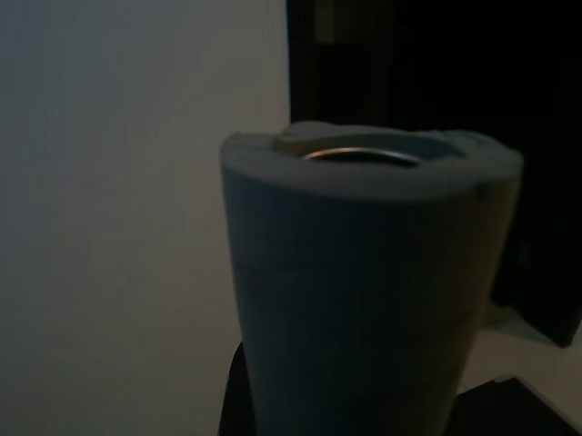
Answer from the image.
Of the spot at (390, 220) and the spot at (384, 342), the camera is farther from the spot at (390, 220).
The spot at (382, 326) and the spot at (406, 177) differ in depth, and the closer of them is the spot at (382, 326).
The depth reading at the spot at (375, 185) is 5 inches.
